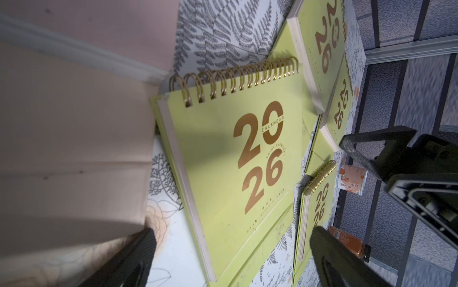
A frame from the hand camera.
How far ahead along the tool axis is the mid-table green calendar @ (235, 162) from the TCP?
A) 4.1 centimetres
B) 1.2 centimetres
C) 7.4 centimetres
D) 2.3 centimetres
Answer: A
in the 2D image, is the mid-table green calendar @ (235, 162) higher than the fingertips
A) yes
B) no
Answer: A
